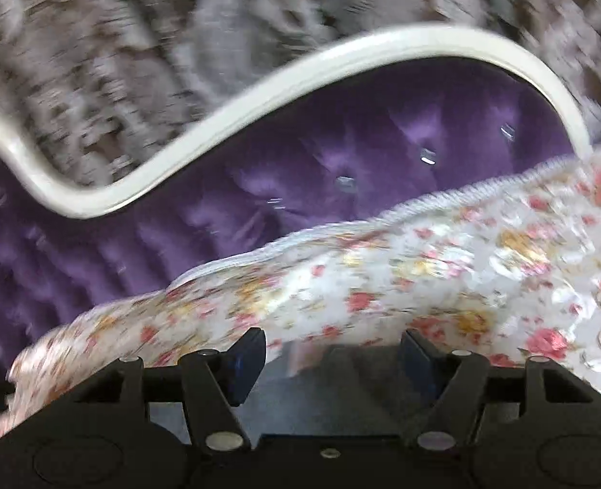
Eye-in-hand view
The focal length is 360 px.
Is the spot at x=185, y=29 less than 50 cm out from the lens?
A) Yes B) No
A
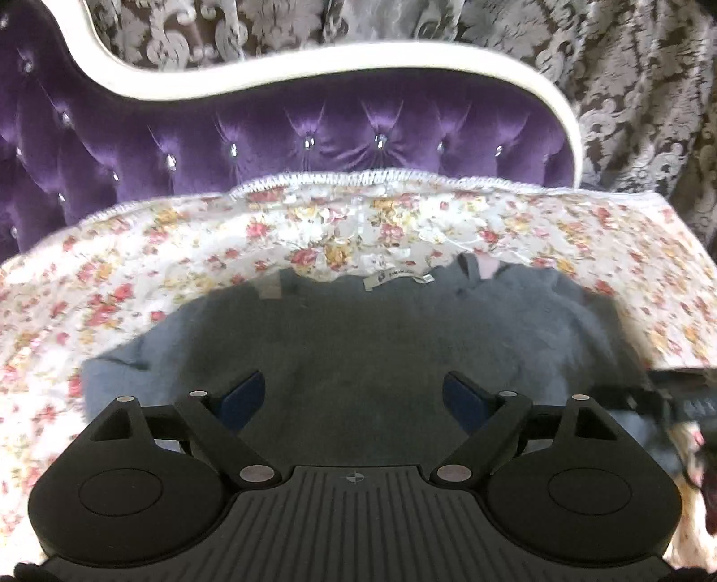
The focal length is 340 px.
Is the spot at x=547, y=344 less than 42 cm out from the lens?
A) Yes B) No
A
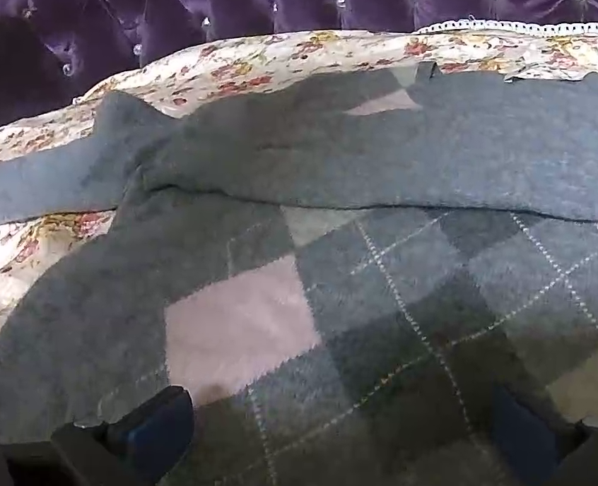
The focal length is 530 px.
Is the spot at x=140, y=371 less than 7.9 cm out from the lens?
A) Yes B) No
B
